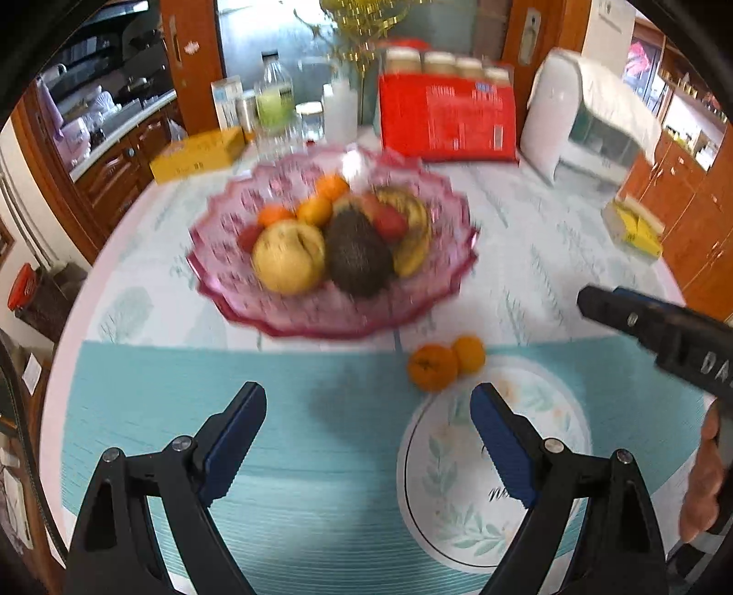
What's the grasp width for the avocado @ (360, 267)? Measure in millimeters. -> 52 mm wide.
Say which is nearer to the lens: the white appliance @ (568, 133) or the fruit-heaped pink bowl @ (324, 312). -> The fruit-heaped pink bowl is closest.
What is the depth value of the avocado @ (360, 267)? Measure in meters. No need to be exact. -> About 0.22 m.
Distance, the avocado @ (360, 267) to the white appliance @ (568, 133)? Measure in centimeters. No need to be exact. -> About 47 cm apart.
